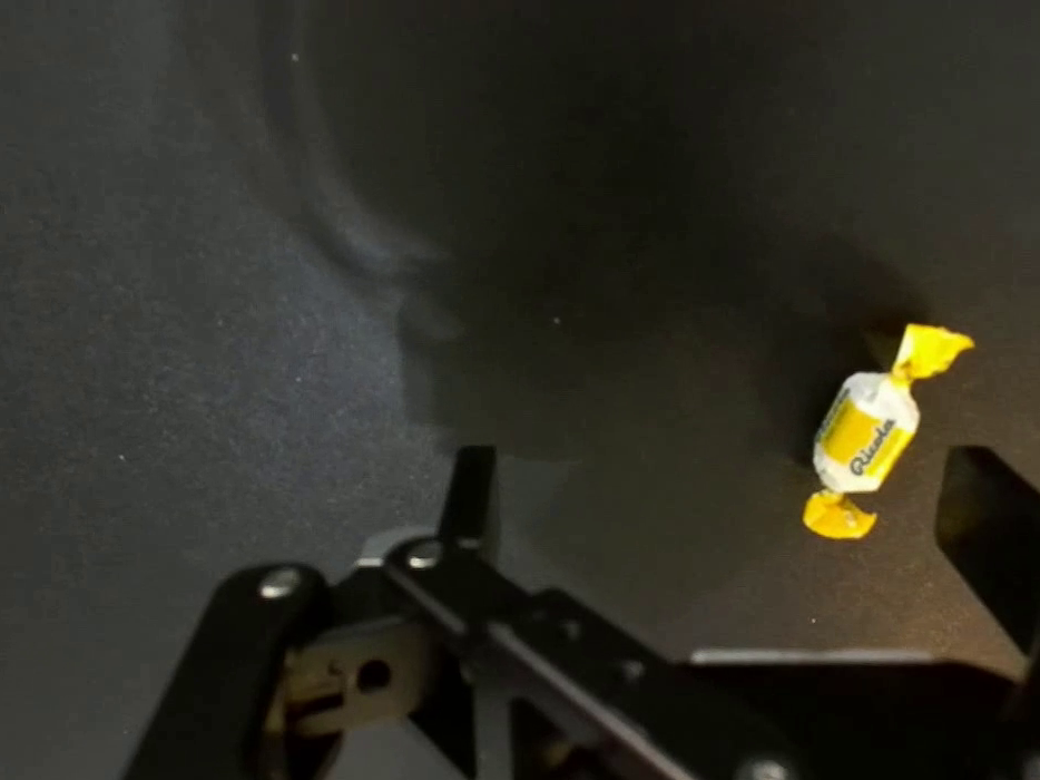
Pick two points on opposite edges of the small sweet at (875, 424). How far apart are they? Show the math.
Actual size ≈ 5.2 cm
Opposite edges: (815, 532), (929, 327)
Size in pixels = √((929 − 815)² + (532 − 327)²) = 235 px
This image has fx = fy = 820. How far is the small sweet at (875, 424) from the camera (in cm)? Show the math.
Distance from the camera = focal length × actual size ÷ size in pixels = 820 × 5.2 ÷ 235 = 18.1 cm
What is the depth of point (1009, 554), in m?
0.135
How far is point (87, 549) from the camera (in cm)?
21.1
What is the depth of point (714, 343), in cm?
18.5
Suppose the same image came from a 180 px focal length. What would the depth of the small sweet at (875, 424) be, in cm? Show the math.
Distance from the camera = focal length × actual size ÷ size in pixels = 180 × 5.2 ÷ 235 = 4.0 cm
